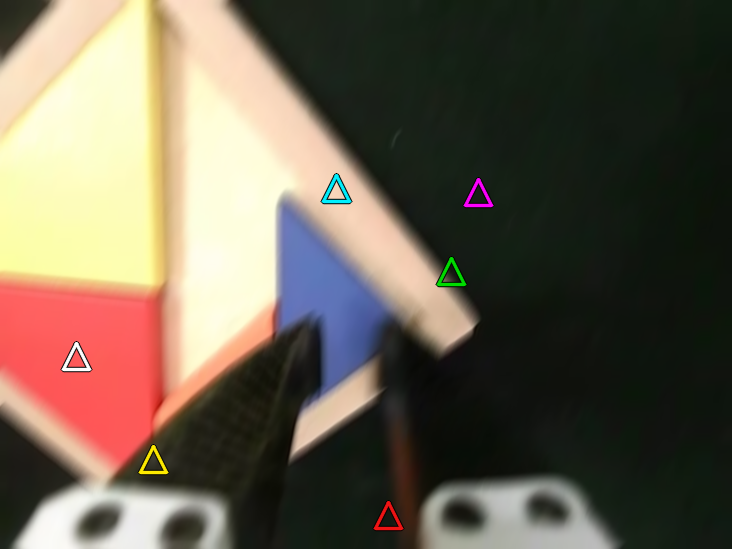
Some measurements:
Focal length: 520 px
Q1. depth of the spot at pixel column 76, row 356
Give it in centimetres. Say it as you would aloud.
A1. fifteen centimetres

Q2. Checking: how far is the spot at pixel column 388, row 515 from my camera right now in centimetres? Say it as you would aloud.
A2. eighteen centimetres

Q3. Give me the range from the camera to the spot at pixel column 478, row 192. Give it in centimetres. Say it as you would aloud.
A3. fourteen centimetres

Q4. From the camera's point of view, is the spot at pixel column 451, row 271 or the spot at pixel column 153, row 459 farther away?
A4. the spot at pixel column 451, row 271

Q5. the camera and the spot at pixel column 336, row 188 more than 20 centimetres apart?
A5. no

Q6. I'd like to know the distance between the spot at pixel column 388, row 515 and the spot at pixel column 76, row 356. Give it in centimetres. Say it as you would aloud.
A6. eleven centimetres

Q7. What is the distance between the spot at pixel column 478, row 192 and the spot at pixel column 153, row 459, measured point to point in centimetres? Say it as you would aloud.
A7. ten centimetres

